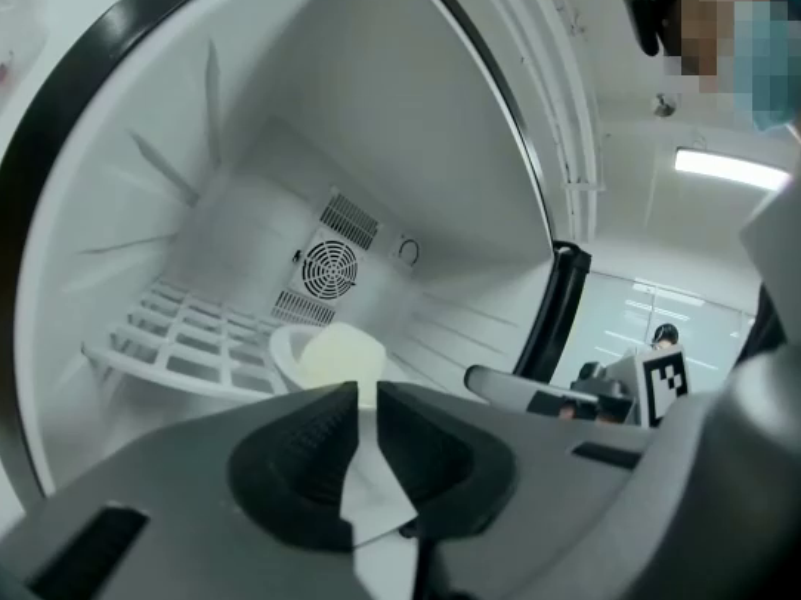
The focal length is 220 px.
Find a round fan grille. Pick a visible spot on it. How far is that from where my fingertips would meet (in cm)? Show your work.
Where the fingertips would meet: at (389, 374), depth ≈ 11.0 cm
Round fan grille: at (331, 263), depth ≈ 29.1 cm
Ahead = object depth − fingertip depth = 29.1 − 11.0 = 18.1 cm
Right of the fingertips ≈ -6.3 cm
Down from the fingertips ≈ -6.5 cm
Distance = √(ahead² + right² + down²) = √(18.1² + (-6.3)² + (-6.5)²) = 20.2 cm
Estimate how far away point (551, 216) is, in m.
0.22
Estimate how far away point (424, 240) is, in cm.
39.1
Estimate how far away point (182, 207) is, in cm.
13.6
